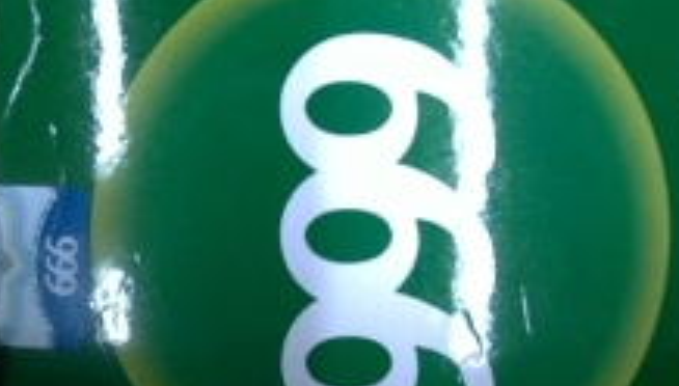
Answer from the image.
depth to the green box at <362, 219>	5.7 cm.
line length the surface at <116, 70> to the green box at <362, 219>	2.4 cm.
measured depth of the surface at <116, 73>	5.6 cm.
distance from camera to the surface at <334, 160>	5.7 cm.
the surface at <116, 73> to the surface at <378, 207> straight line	2.5 cm.
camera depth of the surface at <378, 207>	5.7 cm.
